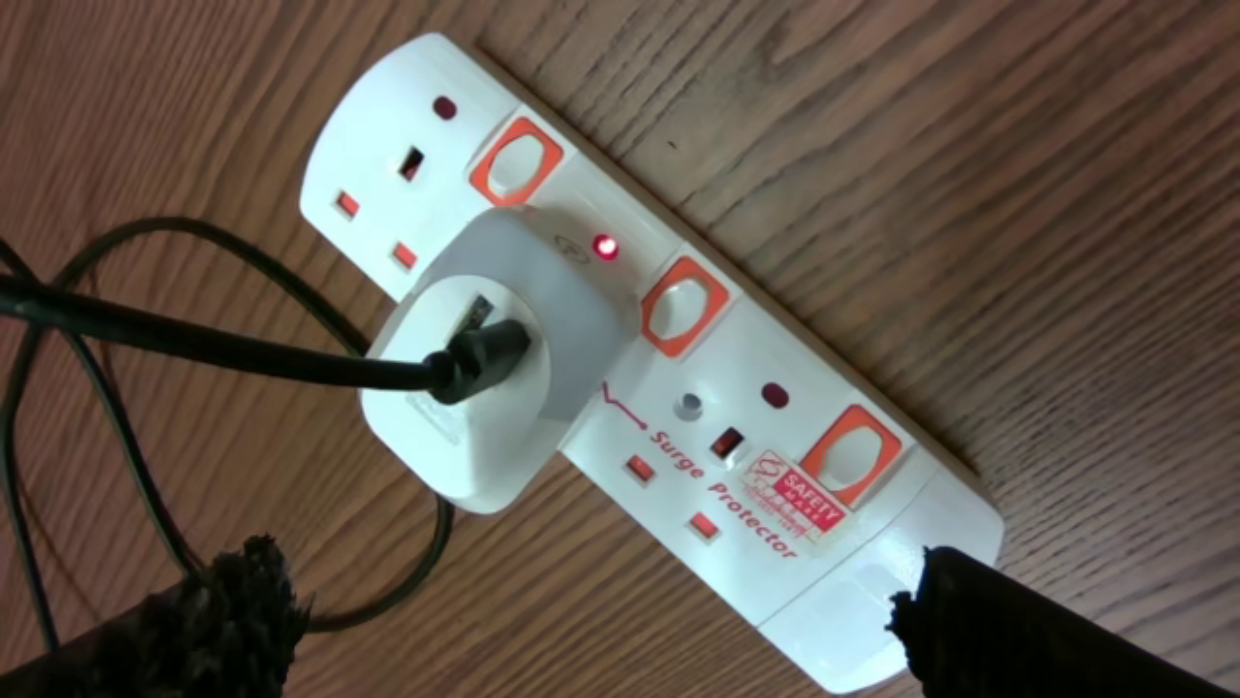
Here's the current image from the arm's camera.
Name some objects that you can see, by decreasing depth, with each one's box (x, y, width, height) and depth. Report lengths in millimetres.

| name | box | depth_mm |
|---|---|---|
| white power strip | [300, 35, 704, 657] | 154 |
| white usb power adapter | [360, 207, 277, 307] | 129 |

